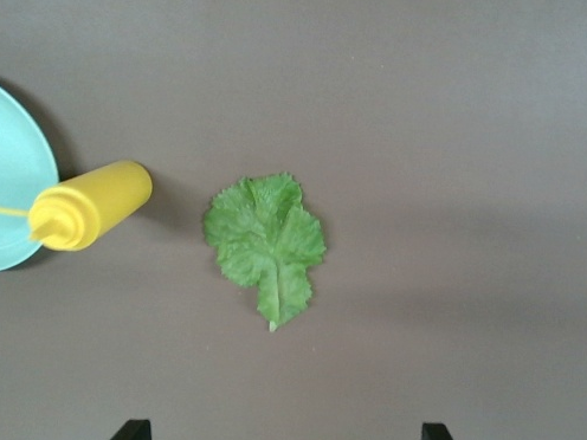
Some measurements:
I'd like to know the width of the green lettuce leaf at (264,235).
4.5 in
